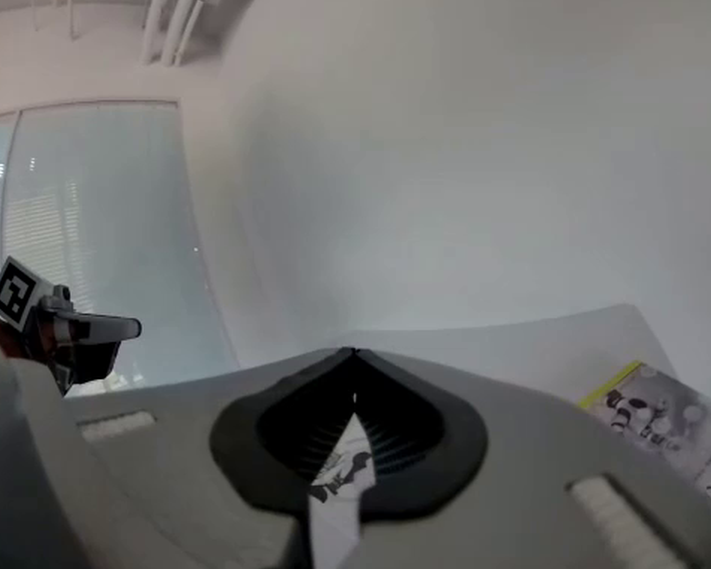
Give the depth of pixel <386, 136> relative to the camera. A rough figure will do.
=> approx. 19in
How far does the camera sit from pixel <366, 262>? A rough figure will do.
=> approx. 26in
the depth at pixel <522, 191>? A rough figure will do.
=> approx. 14in
